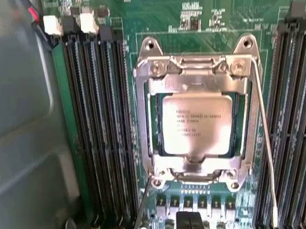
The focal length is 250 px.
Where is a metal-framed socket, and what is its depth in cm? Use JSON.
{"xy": [145, 130], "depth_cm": 16.7}
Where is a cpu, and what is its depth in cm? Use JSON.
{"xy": [196, 124], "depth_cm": 15.6}
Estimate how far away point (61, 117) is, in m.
0.170
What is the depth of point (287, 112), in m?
0.150
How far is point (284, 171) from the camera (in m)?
0.166
